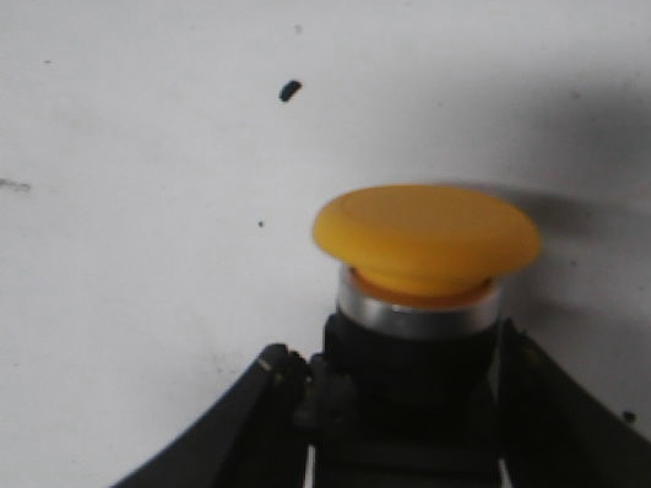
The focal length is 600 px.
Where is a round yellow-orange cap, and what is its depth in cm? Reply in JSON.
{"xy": [412, 239], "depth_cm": 9.3}
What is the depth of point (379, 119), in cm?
14.0
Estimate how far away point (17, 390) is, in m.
0.173
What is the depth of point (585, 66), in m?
0.129
